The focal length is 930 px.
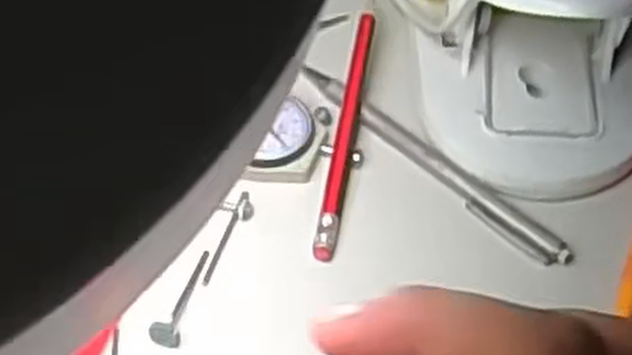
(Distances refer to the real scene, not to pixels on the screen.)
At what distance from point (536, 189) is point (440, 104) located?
0.053 meters

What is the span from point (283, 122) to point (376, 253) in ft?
0.217

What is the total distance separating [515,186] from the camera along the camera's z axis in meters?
0.358

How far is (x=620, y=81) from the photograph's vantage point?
1.269 ft

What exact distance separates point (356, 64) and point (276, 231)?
0.082 m

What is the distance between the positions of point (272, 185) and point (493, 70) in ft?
0.340

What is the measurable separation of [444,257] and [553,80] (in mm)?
92

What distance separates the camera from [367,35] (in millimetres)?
398

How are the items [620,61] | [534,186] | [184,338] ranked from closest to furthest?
[184,338], [534,186], [620,61]

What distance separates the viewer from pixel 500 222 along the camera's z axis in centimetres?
35.2

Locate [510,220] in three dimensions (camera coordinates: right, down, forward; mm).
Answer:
(74, 16, 351)

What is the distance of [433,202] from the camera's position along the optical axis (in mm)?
361

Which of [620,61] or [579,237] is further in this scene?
[620,61]

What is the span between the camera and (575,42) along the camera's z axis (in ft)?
1.284

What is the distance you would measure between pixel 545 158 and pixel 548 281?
51mm

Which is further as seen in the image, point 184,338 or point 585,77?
point 585,77

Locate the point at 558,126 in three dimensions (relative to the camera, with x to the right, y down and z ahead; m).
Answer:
(0.096, -0.020, 0.368)

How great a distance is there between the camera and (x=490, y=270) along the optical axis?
1.130 ft

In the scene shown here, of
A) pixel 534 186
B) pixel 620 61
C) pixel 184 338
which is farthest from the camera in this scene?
pixel 620 61

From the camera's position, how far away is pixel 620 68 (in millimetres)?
393

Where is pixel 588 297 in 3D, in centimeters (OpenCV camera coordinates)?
(9.9, 4.3, 33.3)

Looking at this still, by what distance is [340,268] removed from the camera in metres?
0.344

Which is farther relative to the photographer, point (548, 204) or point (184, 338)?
point (548, 204)
